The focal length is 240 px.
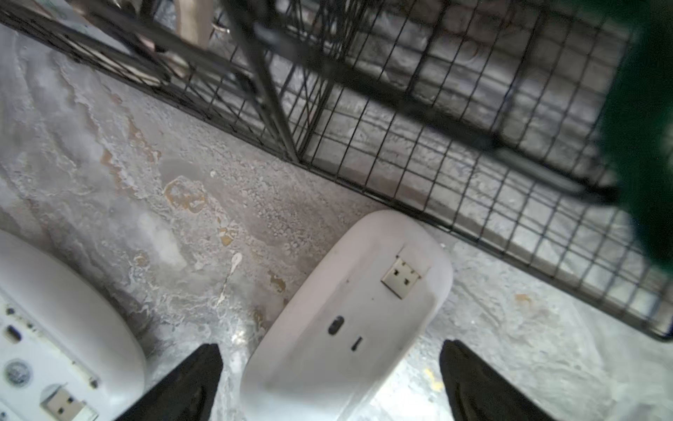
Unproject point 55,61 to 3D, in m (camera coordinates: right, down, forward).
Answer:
(-0.138, -0.072, 0.118)

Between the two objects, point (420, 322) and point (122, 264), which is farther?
point (122, 264)

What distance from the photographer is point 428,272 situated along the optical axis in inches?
3.86

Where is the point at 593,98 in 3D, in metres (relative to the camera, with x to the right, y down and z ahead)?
(0.134, -0.056, 0.121)

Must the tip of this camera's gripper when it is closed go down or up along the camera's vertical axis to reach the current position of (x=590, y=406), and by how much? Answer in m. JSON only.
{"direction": "down", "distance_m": 0.044}

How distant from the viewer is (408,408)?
0.123 metres

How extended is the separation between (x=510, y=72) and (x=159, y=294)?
0.683 ft

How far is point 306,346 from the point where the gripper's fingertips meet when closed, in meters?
0.010

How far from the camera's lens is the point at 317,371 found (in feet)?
0.311

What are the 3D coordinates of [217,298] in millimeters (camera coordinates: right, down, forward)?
(-58, 40, 121)

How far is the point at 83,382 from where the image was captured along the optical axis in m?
0.097

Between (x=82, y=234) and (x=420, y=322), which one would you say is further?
(x=82, y=234)

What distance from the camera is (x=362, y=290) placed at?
9.7 cm

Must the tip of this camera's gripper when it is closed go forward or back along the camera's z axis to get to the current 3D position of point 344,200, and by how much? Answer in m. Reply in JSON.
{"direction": "forward", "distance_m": 0.025}

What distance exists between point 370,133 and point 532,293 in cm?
11.5

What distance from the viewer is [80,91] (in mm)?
119

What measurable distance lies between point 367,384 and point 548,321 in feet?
0.341

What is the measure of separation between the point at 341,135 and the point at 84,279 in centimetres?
14.1

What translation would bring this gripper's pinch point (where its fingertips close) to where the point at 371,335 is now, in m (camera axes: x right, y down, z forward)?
(0.017, -0.003, 0.003)

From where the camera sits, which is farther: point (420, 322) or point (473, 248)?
point (473, 248)

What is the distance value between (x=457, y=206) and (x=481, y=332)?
0.063 m

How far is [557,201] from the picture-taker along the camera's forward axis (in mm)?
121

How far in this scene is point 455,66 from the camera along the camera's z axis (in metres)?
0.120

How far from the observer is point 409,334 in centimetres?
9.8

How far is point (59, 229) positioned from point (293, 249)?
119mm
